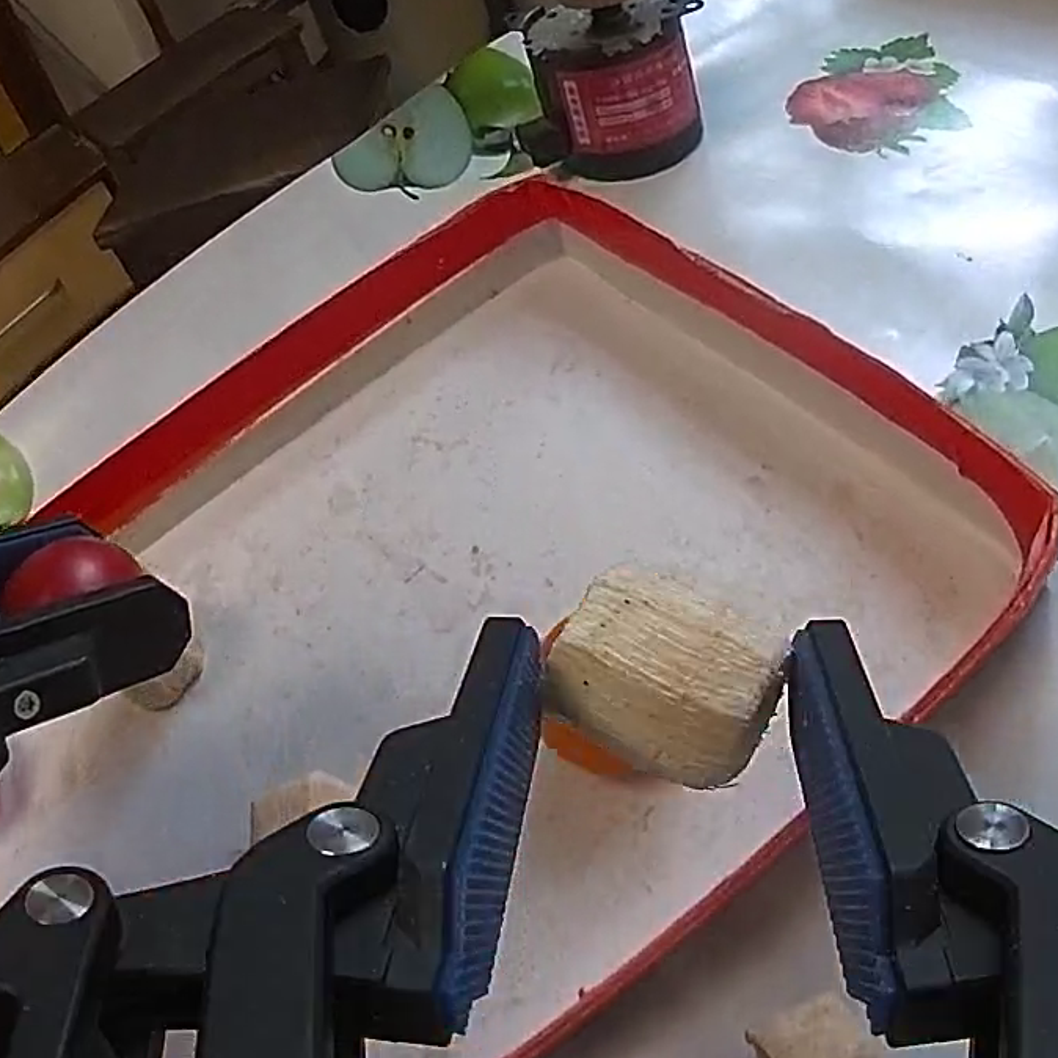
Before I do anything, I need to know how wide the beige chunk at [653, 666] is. About 29 millimeters.
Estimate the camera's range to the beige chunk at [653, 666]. About 115 millimeters.
